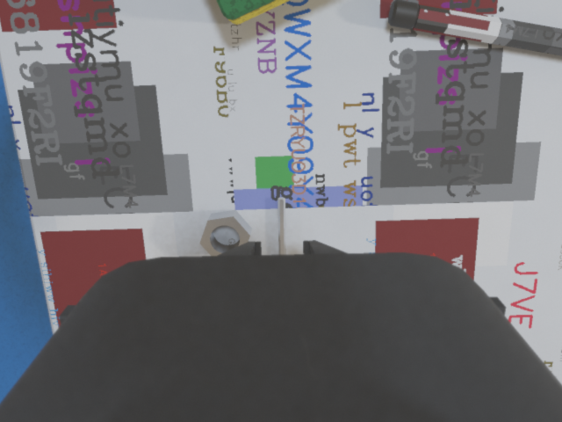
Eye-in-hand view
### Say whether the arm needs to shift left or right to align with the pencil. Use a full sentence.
Relative to my fingers, the pencil is on my right.

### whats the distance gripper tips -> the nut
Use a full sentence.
The gap between the jaw tips and the nut is about 0.041 metres.

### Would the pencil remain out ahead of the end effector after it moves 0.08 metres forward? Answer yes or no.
no

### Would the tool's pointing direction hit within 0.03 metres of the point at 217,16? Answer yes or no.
no

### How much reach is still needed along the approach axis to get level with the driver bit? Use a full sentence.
Ignoring sideways offset, the driver bit is ahead of the fingertips along the gripper's pointing direction by 0.041 metres.

